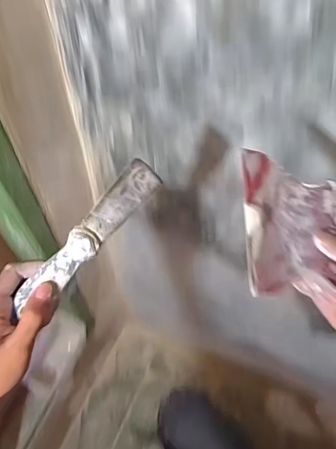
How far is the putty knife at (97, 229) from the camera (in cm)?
37.0
